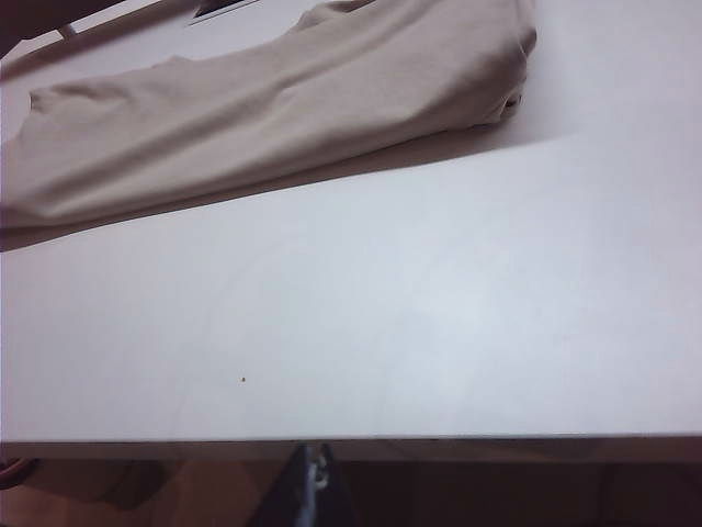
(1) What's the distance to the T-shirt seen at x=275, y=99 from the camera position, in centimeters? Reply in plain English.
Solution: Relative to the camera, the T-shirt seen at x=275, y=99 sits at a depth of 41 centimeters.
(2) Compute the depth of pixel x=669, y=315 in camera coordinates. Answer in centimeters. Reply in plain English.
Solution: Pixel x=669, y=315 lies at roughly 19 centimeters from the camera.
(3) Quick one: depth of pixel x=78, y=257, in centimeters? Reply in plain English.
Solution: Seen from the camera, pixel x=78, y=257 lies at a depth of 38 centimeters.
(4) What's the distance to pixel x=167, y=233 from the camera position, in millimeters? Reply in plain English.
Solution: Pixel x=167, y=233 lies at roughly 361 millimeters from the camera.
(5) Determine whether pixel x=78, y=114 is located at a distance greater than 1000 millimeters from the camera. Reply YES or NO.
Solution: NO
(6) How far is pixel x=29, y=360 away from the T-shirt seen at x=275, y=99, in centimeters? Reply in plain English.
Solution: Going straight from pixel x=29, y=360 to the T-shirt seen at x=275, y=99 covers 26 centimeters.
